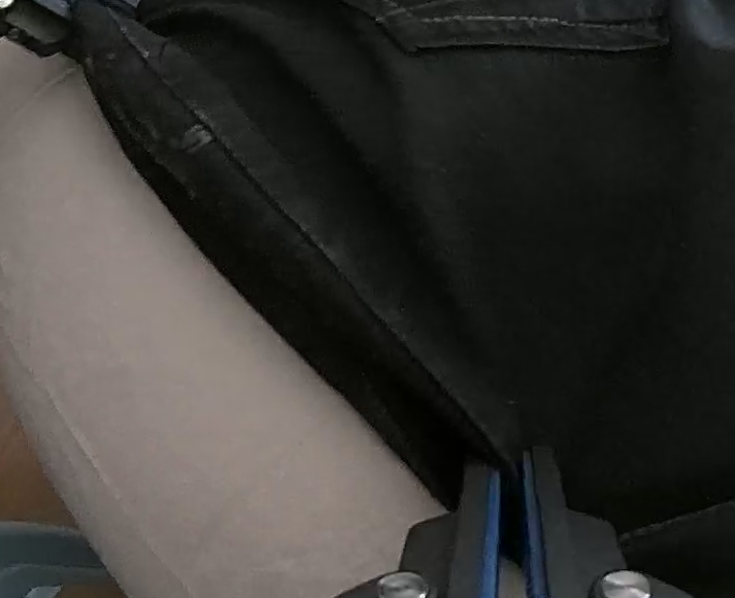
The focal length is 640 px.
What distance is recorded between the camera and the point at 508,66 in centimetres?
13.8

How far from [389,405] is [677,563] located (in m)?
0.069

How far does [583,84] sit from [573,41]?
0.51 inches

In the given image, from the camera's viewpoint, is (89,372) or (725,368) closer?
(725,368)

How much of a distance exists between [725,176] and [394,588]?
104 mm

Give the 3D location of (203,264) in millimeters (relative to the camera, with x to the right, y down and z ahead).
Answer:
(-40, -8, 151)

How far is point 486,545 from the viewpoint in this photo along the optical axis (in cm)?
8.9

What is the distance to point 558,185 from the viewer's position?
12.8 cm

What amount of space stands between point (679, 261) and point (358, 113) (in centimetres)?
7.8

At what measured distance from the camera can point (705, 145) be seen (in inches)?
4.73

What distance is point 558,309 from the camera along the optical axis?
4.96 inches

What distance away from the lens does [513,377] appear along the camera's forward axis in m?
0.126

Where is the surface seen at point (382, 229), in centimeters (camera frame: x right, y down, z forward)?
(0.3, -1.5, 13.7)

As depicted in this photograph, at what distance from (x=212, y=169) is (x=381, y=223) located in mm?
41

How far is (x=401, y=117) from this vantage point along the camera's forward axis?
139 mm

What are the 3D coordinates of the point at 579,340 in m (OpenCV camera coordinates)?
(0.043, 0.009, 0.125)

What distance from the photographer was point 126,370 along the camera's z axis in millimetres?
144

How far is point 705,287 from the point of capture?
4.46 inches
